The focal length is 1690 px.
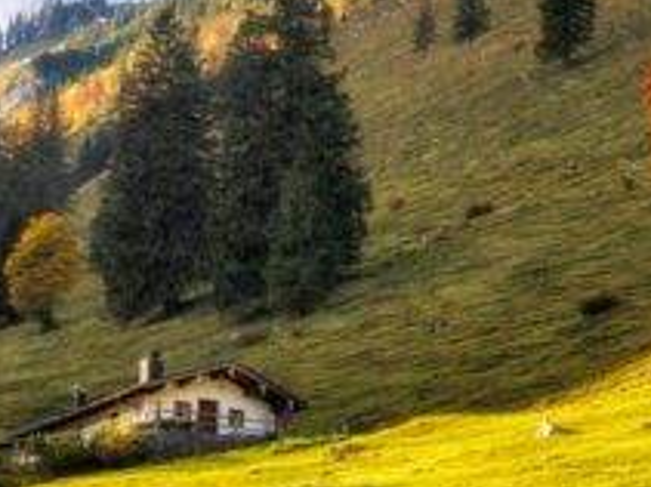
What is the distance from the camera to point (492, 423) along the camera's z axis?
220ft

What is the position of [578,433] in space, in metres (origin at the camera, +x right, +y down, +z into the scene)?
(8.06, 6.36, 60.42)

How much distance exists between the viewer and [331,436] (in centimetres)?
7279

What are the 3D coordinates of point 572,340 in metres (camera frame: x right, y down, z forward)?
(10.52, 4.34, 80.70)

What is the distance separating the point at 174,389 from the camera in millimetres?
79856

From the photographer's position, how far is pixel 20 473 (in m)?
75.3

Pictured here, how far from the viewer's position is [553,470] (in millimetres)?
53354

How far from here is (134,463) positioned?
7585 cm

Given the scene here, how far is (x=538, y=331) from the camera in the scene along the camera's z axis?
84305mm

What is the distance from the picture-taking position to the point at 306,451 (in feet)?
228

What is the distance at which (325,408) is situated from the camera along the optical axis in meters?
79.9
